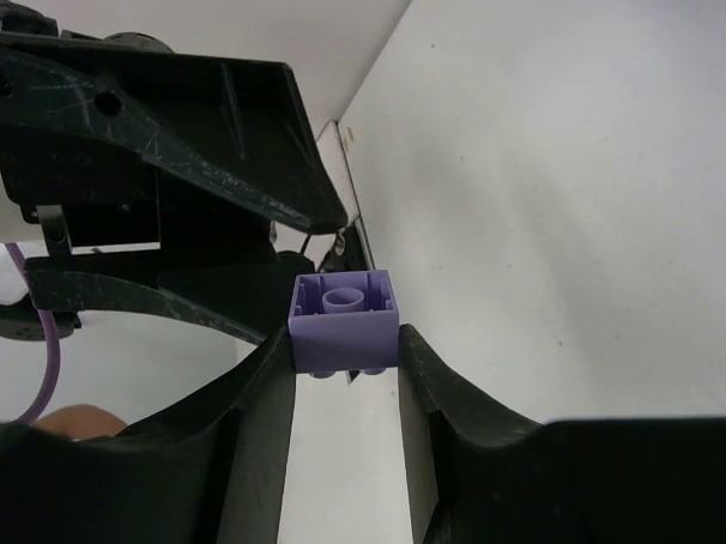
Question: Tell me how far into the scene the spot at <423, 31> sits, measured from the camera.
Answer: 55.9 cm

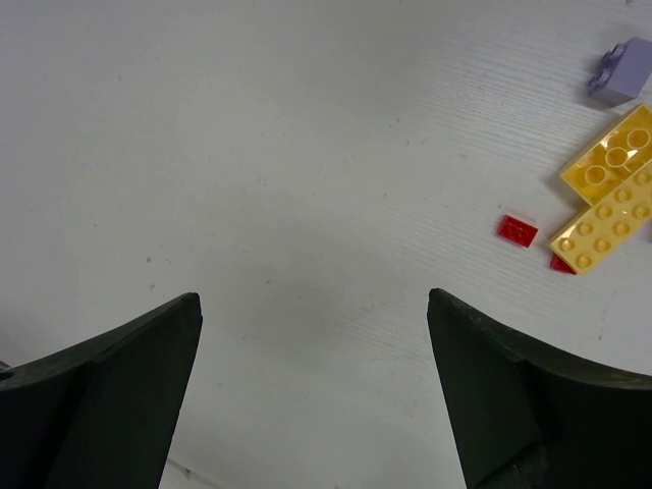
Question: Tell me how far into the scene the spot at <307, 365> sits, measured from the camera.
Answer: 36.9 cm

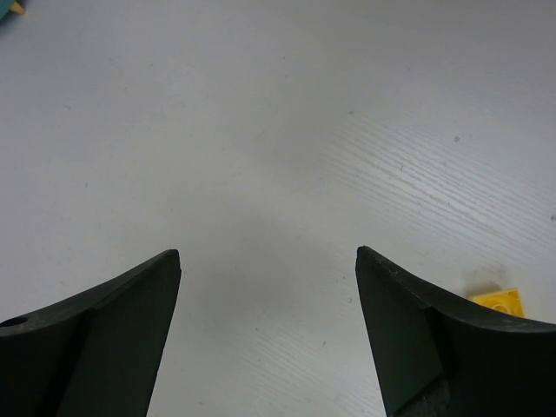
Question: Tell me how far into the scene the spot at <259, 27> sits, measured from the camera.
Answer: 30.1 cm

